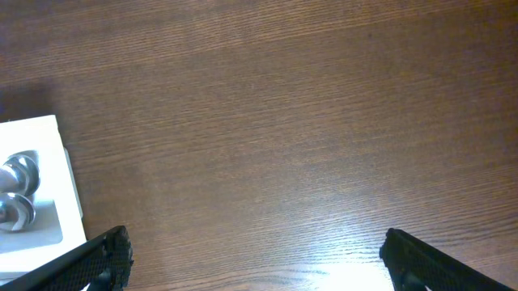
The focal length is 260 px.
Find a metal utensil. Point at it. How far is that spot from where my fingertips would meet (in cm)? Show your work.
Where the fingertips would meet: pixel (256, 240), depth ≈ 9.5 cm
Metal utensil: pixel (17, 207), depth ≈ 24.8 cm
Forward = object depth − fingertip depth = 24.8 − 9.5 = 15.3 cm
Right of the fingertips ≈ -22.8 cm
Down from the fingertips ≈ 2.5 cm
Distance = √(forward² + right² + down²) = √(15.3² + (-22.8)² + 2.5²) = 27.6 cm
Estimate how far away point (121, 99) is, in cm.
28.4
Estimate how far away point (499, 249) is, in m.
0.310
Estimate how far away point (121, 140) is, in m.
0.286
